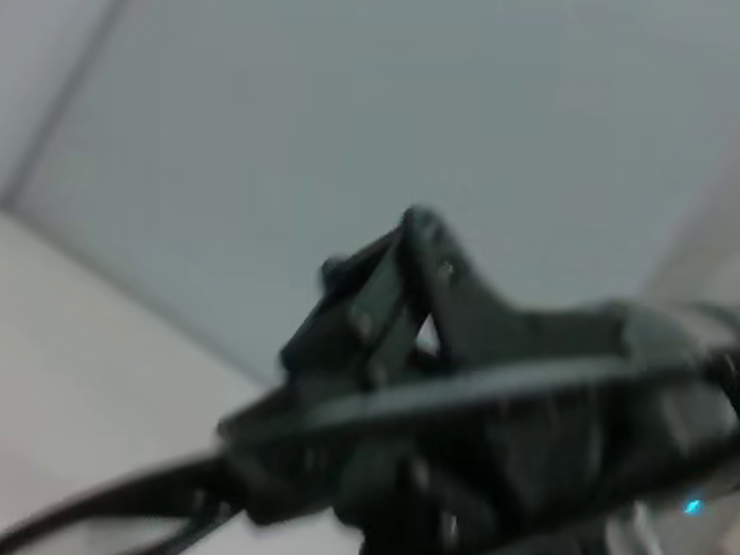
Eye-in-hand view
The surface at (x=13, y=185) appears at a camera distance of 81.9 centimeters.
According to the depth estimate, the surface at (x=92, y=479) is 53.0 centimeters from the camera.
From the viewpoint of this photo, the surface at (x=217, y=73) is 79.0 centimeters away.
